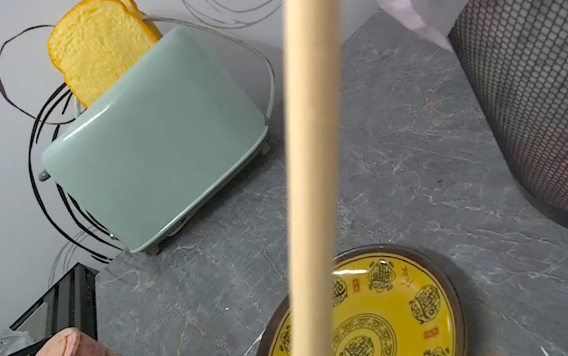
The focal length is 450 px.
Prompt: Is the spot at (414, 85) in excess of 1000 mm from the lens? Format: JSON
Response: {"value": false}

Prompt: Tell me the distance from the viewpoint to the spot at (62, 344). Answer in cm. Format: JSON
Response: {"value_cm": 28.9}

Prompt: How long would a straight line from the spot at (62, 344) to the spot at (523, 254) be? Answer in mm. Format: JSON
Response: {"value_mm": 296}

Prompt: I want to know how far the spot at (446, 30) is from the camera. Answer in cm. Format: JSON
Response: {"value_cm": 19.4}

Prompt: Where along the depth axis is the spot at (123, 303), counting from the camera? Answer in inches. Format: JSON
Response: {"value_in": 20.7}

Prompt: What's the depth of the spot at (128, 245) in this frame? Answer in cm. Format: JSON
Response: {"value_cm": 54.4}

